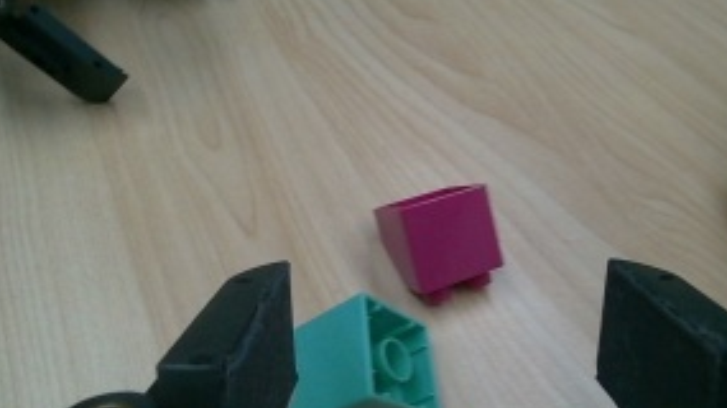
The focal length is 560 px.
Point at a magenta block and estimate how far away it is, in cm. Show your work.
Position in the image: (442, 238)
Opposite edges: (428, 195), (454, 285)
Apparent span = √((454 - 428)² + (285 - 195)²) = 94 px
Real span ≈ 3.1 cm
Depth = focal length · real span / apparent span = 560 · 3.1 / 94 = 18.5 cm
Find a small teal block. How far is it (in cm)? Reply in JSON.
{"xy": [366, 383], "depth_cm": 14.2}
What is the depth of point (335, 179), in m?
0.222
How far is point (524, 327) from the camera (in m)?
0.189
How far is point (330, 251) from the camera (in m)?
0.202
